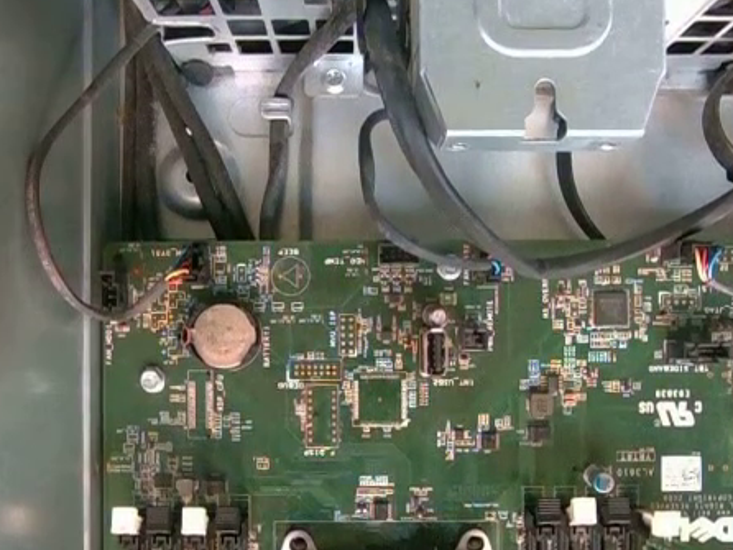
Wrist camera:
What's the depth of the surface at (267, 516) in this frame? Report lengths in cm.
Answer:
20.2 cm
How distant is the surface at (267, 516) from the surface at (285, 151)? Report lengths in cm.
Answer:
12.1 cm
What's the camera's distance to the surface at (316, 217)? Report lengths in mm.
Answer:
226 mm
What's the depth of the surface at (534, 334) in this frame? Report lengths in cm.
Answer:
20.8 cm
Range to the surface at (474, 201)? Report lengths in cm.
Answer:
22.4 cm
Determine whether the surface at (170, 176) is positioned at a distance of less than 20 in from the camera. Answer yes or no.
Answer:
yes
